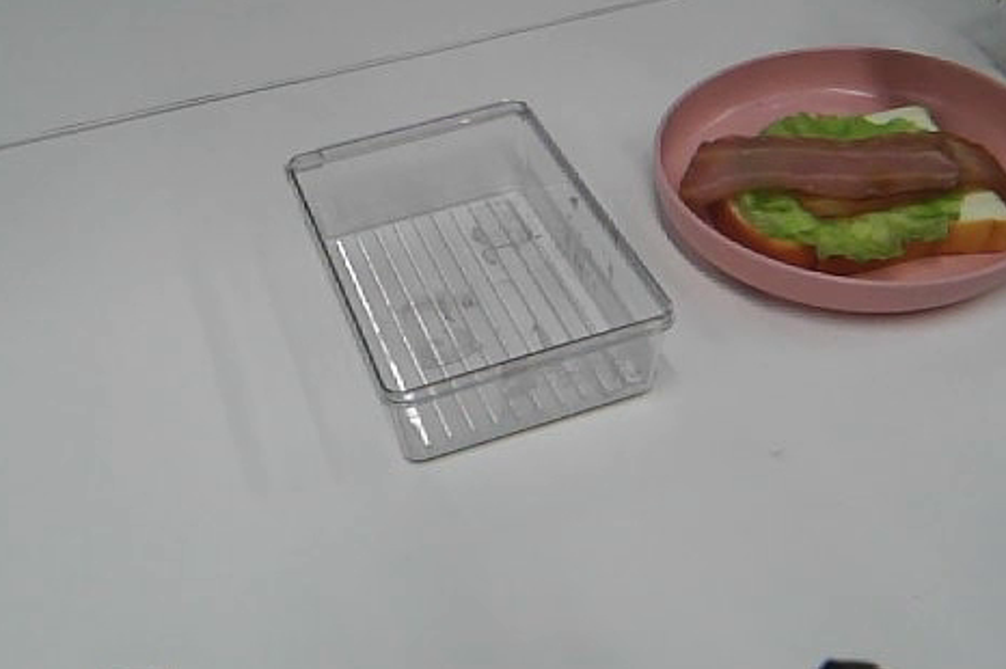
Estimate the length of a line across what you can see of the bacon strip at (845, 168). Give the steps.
Physical span ≈ 15.9 cm
Opposite edges: (684, 172), (1000, 166)
Apparent span = √((1000 - 684)² + (172 - 166)²) = 316 px
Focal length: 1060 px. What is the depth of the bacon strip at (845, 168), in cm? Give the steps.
Depth = focal length · physical span / apparent span = 1060 · 15.9 / 316 = 53.3 cm
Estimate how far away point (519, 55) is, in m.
0.700
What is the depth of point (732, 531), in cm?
44.1
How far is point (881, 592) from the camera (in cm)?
41.8
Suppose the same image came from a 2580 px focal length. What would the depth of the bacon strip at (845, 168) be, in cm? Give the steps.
Depth = focal length · physical span / apparent span = 2580 · 15.9 / 316 = 129.8 cm
